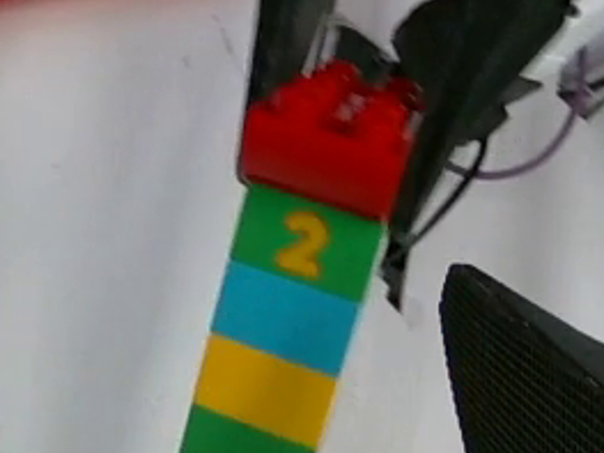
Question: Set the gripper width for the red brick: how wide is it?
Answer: 3.4 centimetres

